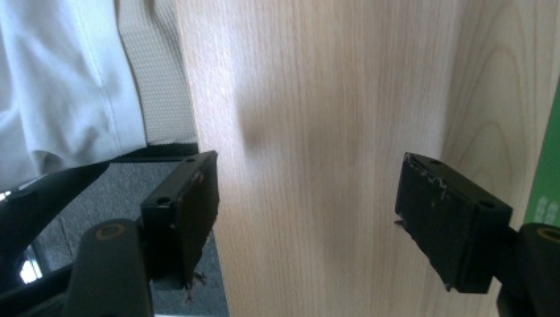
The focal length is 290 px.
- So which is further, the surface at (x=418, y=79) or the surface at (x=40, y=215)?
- the surface at (x=40, y=215)
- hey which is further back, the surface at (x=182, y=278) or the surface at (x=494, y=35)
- the surface at (x=494, y=35)
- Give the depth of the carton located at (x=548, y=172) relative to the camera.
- 12.0 cm
